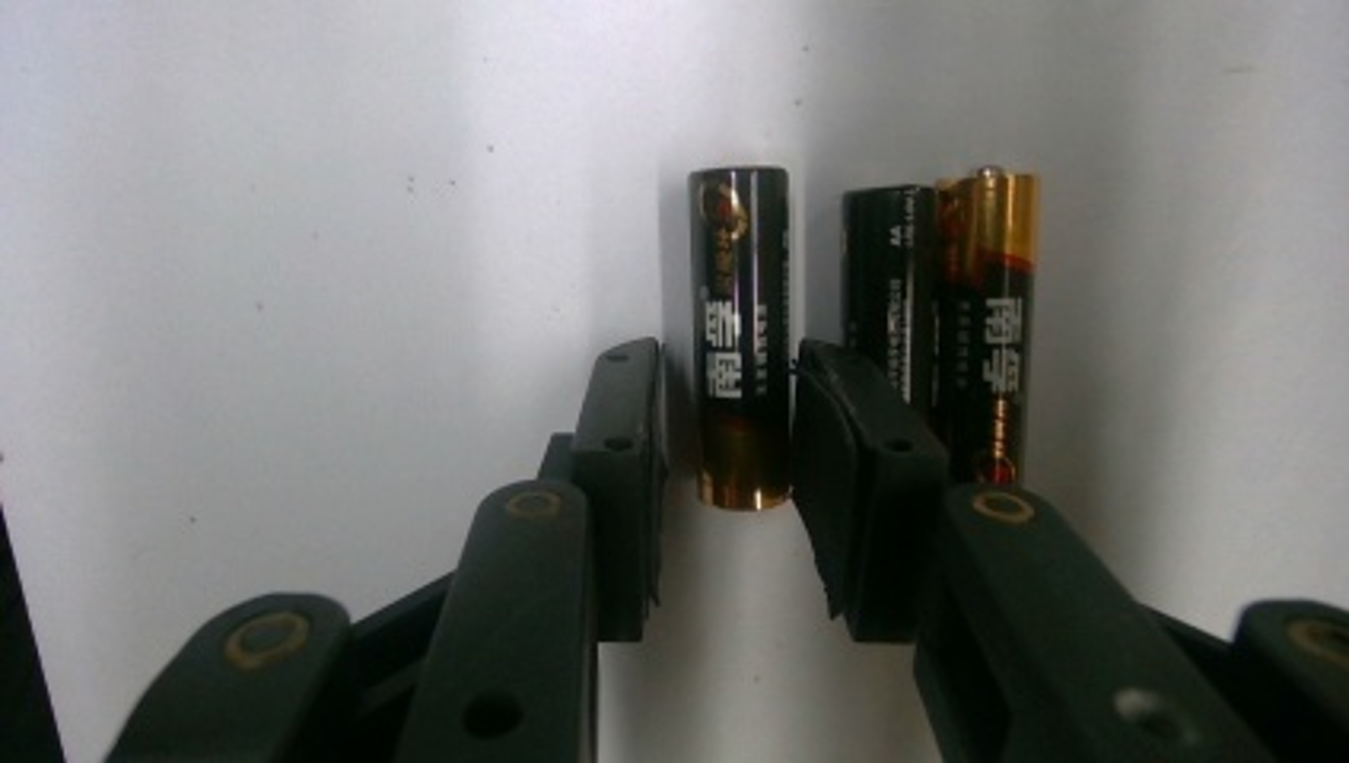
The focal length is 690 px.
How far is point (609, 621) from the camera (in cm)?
7.3
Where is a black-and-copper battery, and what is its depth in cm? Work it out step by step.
Pixel: (736, 195)
Edge pixels: (739, 170), (739, 507)
Size in pixels = 507 − 170 = 337 px
True size ≈ 4.2 cm
Distance from the camera = focal length × true size / size in pixels = 690 × 4.2 / 337 = 8.6 cm
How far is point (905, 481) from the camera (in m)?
0.070
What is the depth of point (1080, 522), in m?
0.120
